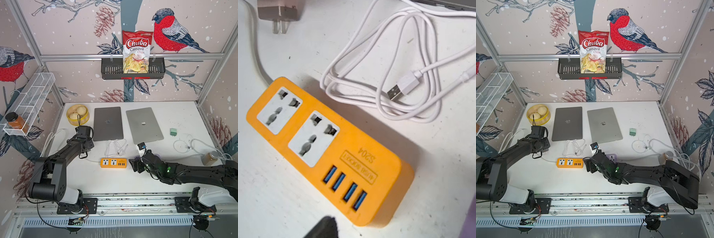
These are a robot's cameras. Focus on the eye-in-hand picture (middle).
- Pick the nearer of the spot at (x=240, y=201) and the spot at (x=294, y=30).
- the spot at (x=240, y=201)
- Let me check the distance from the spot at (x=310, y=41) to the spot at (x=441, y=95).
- 18 centimetres
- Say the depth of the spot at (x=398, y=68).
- 23 centimetres
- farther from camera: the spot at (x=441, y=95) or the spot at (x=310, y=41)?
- the spot at (x=310, y=41)
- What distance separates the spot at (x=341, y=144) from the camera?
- 20 centimetres
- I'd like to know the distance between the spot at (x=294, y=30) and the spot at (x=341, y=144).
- 19 centimetres
